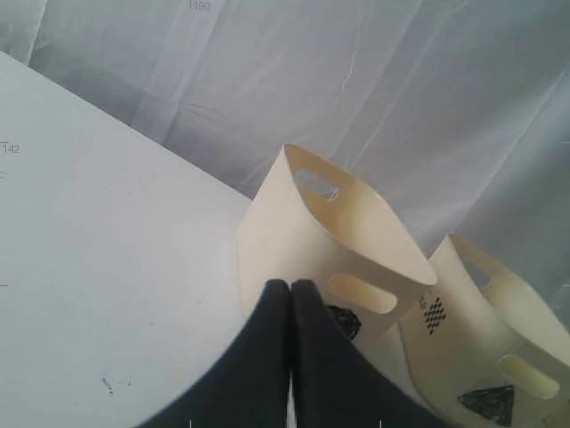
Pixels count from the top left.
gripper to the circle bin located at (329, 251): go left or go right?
right
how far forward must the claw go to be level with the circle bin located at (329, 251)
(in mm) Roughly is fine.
252
